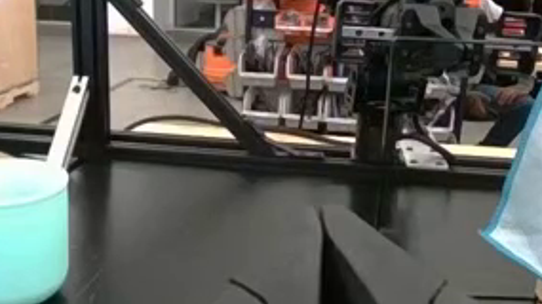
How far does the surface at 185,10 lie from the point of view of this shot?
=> 4579 mm
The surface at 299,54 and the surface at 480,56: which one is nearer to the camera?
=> The surface at 480,56
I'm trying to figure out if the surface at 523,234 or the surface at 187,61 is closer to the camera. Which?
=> The surface at 523,234
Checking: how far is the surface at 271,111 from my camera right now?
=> 2336 mm
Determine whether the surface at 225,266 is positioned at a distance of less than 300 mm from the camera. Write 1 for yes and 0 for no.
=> 0
